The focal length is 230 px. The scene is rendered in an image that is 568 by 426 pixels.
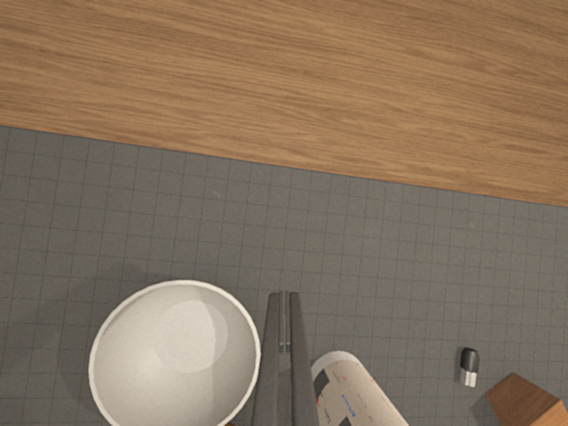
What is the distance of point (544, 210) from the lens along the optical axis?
0.921 feet

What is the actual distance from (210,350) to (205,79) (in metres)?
0.991

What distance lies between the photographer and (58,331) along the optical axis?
0.663 ft

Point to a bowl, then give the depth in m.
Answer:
(175, 357), 0.212 m

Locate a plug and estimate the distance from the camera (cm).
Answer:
[469, 366], 24.7 cm

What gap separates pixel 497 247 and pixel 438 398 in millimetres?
183

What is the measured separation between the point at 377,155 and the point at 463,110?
1.622 feet

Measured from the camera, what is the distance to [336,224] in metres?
0.242

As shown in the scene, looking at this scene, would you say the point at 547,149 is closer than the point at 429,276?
No

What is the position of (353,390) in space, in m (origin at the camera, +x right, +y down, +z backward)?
(0.055, 0.141, -0.184)

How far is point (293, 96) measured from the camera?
969 mm

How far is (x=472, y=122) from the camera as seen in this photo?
3.590 ft

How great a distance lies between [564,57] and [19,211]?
208.8 centimetres

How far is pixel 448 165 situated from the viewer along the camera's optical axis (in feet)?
3.511

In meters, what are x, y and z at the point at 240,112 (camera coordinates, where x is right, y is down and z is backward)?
(-0.177, -0.406, -0.935)

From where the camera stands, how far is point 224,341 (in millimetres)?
218

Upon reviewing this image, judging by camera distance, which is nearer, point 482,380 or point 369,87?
point 482,380

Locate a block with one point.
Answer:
(525, 404)

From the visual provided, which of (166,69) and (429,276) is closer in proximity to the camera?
(429,276)

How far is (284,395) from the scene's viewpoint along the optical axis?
0.230 metres
